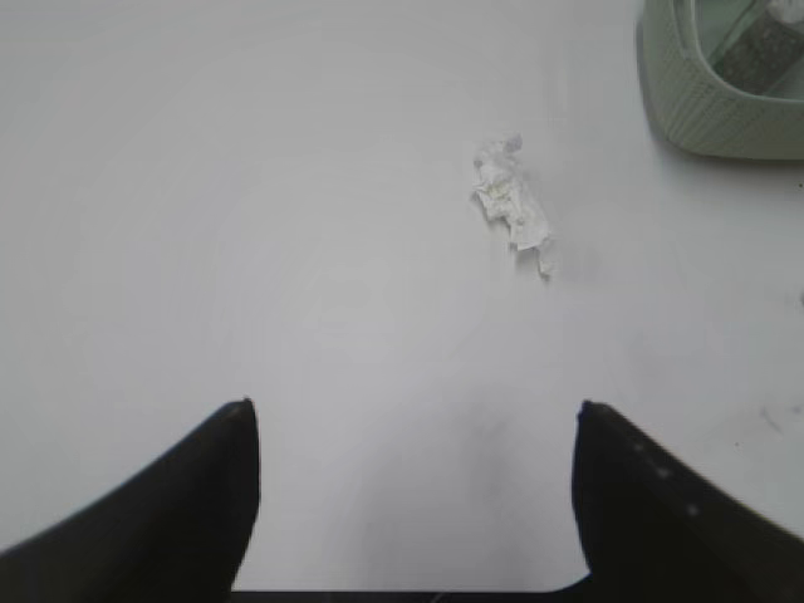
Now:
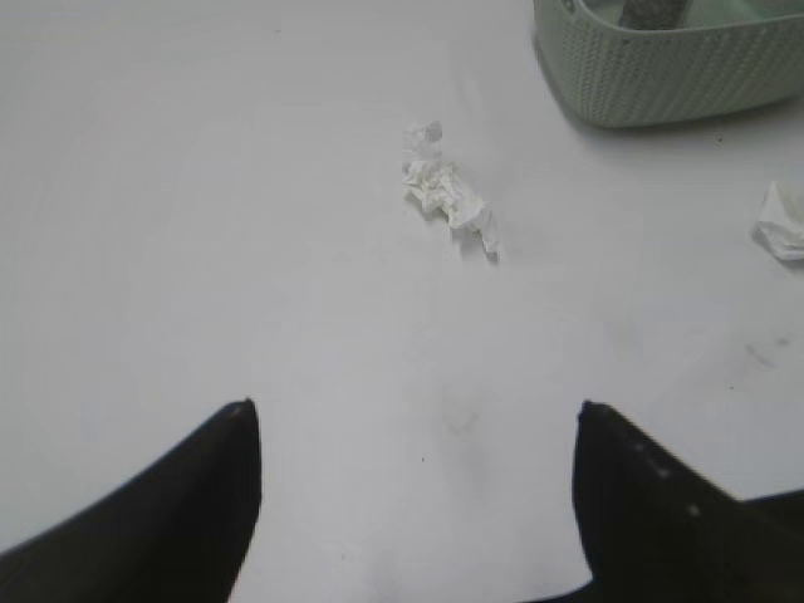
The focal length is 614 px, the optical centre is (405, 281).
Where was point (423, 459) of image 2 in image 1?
[447, 459]
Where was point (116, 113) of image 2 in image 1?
[197, 47]
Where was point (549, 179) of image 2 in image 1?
[618, 199]
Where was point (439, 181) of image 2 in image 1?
[508, 193]
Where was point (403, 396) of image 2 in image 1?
[438, 398]
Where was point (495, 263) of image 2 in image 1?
[547, 283]
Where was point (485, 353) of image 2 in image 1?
[519, 371]
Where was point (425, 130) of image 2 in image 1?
[505, 142]
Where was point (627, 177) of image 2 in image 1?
[697, 211]
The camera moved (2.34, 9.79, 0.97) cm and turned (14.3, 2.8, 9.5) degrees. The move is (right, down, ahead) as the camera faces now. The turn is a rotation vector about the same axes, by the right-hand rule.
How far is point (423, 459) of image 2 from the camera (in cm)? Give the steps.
Match in image 1: (447, 459)
Lens distortion: small
Without the rotation = (447, 459) rotated by (-14.3, -2.8, -9.5) degrees = (465, 632)
Parallax in y = 632 − 459 = 173 px
Pixels from centre = 632 − 281 = 351 px
Depth = (focal length × move down − pixels from centre × move ahead) ÷ parallax = (614 × 9.79 − 351 × 0.97) ÷ 173 = (6011.06 − 340.47) ÷ 173 = 5670.59 ÷ 173 = 32.8 cm
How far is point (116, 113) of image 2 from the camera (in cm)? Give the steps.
Match in image 1: (197, 47)
Lens distortion: small
Without the rotation = (197, 47) rotated by (-14.3, -2.8, -9.5) degrees = (153, 245)
Parallax in y = 245 − 113 = 132 px
Pixels from centre = 245 − 281 = -36 px
Depth = (focal length × move down − pixels from centre × move ahead) ÷ parallax = (614 × 9.79 − (-36) × 0.97) ÷ 132 = (6011.06 − (-34.92)) ÷ 132 = 6045.98 ÷ 132 = 45.8 cm
